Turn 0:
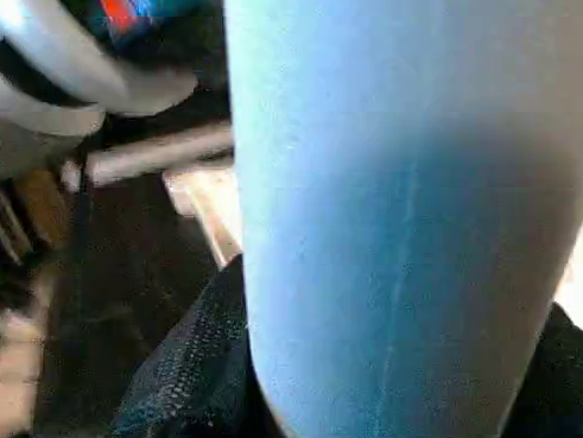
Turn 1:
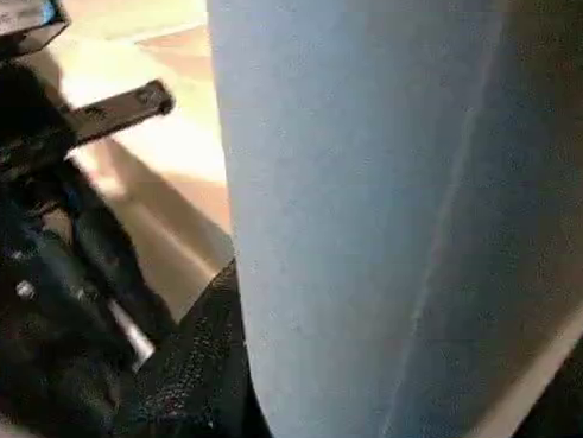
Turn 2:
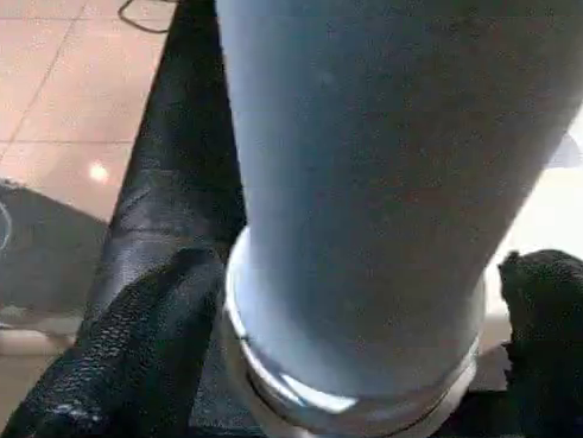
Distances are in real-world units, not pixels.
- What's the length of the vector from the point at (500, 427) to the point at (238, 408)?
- 8.2 cm.
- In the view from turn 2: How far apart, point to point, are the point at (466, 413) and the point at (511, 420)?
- 1.4 cm.
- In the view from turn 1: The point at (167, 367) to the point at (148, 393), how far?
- 0.5 cm.
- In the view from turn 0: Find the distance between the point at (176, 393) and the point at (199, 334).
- 1.2 cm.
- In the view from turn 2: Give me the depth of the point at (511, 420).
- 14.0 cm.
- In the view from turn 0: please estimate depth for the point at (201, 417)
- 6.4 cm.
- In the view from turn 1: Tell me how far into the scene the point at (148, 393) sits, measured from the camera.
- 7.2 cm.
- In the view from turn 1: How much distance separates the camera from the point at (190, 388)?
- 7.2 cm.
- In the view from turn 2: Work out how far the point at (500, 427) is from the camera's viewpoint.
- 13.9 cm.
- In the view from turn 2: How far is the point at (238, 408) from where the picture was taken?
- 14.5 cm.
